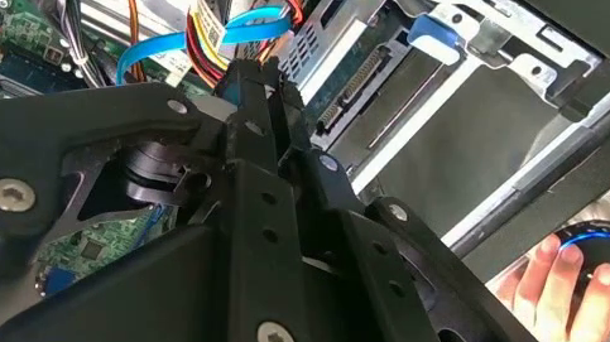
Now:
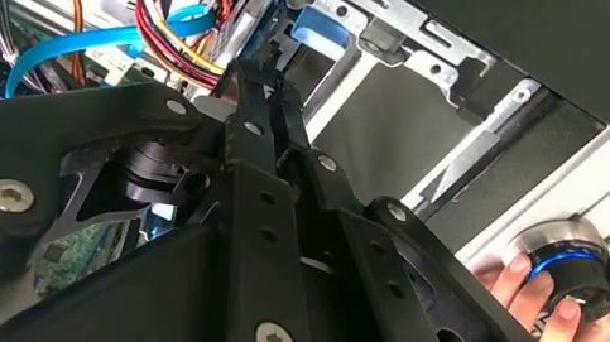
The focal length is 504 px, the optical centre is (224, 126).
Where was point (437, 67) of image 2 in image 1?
[538, 68]
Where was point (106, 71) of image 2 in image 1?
[168, 72]
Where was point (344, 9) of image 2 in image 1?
[459, 16]
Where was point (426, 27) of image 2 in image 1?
[542, 33]
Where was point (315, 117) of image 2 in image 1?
[414, 117]
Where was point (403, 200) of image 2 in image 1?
[497, 191]
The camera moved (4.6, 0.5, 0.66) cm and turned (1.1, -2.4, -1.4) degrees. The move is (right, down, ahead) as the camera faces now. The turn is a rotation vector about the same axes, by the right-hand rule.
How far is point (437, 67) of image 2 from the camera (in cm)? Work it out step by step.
In image 1: (538, 68)
Lens distortion: small
Without the rotation = (538, 68) rotated by (-1.1, 2.4, 1.4) degrees = (569, 84)
Shift in x = 569 - 437 = 132 px
Pixels from centre = 569 - 224 = 345 px
Depth = (focal length * move right - pixels from centre * move ahead) / shift = (504 * 4.6 - 345 * 0.66) / 132 = (2318.4 - 227.7) / 132 = 2090.7 / 132 = 15.8 cm
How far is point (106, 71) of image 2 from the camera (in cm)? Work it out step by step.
In image 1: (168, 72)
Lens distortion: small
Without the rotation = (168, 72) rotated by (-1.1, 2.4, 1.4) degrees = (191, 81)
Shift in x = 191 - 106 = 85 px
Pixels from centre = 191 - 224 = -33 px
Depth = (focal length * move right - pixels from centre * move ahead) / shift = (504 * 4.6 - (-33) * 0.66) / 85 = (2318.4 - (-21.78)) / 85 = 2340.18 / 85 = 27.5 cm
